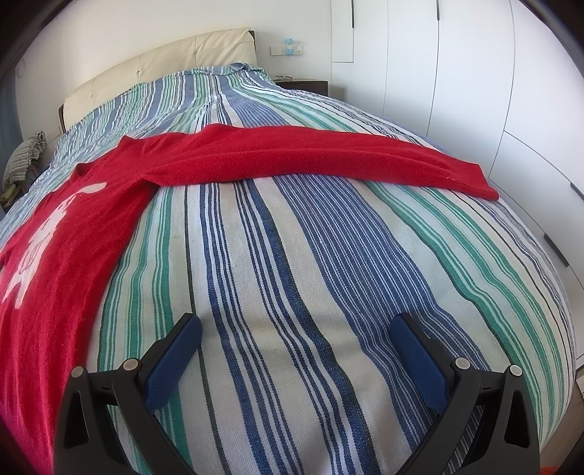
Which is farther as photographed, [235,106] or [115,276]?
[235,106]

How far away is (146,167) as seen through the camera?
205 millimetres

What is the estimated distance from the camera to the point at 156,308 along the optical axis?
0.319 ft

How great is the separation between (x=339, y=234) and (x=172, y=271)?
0.098m

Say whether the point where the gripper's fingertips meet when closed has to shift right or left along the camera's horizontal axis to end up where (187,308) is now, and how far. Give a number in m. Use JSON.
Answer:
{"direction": "left", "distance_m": 0.052}

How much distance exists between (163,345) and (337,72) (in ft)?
6.561

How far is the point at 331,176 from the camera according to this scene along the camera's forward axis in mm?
165

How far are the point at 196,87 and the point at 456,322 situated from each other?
1387 mm

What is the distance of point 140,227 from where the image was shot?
0.152 meters

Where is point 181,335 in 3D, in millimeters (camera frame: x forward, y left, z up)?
(78, 45, -34)

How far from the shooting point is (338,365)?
78mm

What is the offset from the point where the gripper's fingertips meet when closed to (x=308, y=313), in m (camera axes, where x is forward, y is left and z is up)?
(-0.034, -0.006, 0.010)

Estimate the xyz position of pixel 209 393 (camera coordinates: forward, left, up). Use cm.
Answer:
(7.1, 3.3, -5.6)

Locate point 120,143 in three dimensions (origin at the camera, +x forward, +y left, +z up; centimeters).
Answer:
(27.3, 30.1, 18.7)

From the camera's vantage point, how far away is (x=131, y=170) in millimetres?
209

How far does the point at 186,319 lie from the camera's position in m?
0.087

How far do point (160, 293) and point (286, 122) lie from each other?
0.246 meters

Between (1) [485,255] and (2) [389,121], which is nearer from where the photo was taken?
(1) [485,255]

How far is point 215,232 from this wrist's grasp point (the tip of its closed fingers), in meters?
0.069

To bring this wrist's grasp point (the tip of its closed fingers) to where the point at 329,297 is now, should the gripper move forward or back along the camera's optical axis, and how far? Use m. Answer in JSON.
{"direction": "back", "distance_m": 0.030}

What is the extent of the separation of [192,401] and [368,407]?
0.068m

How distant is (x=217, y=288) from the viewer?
0.348 ft

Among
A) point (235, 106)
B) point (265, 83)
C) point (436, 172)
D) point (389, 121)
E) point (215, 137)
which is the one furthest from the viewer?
point (265, 83)

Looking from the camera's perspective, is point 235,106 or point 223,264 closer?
point 223,264

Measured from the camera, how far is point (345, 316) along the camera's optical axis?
0.306 ft

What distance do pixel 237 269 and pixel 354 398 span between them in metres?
0.082

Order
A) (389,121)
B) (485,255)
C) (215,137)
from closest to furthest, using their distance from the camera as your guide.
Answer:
(485,255), (215,137), (389,121)
